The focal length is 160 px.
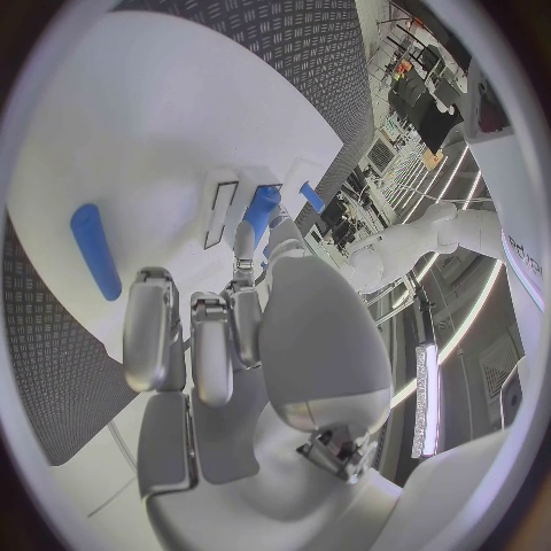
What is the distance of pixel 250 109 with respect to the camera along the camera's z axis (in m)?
0.077

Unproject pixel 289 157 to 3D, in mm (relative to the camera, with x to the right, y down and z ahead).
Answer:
(22, -103, 150)

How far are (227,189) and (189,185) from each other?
0.086ft

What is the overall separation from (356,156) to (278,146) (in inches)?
18.02

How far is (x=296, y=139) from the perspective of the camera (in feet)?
0.442

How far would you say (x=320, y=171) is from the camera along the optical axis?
25.2 centimetres

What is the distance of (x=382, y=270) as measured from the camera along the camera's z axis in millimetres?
309

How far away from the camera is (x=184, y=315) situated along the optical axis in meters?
0.210

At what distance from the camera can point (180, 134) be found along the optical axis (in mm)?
58

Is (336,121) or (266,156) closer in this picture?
(266,156)

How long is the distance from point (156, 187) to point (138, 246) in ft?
0.115

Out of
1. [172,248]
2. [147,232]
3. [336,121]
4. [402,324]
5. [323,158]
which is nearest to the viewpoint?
[147,232]

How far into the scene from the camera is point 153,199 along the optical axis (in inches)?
2.72

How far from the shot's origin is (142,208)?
0.218 ft

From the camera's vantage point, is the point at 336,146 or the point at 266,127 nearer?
the point at 266,127

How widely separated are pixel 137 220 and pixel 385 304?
105.14 inches

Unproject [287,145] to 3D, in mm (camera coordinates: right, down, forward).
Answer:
(17, -102, 131)
